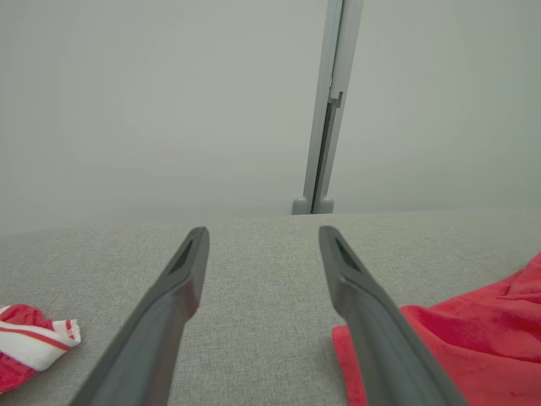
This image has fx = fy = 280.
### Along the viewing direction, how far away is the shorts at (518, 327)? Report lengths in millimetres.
I'd say 176mm.

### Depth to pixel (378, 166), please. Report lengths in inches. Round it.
Roughly 29in.

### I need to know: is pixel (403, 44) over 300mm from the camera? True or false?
True.

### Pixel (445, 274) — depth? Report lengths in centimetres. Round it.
Estimated at 29cm.

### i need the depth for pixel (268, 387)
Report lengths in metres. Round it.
Around 0.18m.

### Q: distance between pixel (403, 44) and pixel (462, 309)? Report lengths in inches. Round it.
Straight line: 24in.

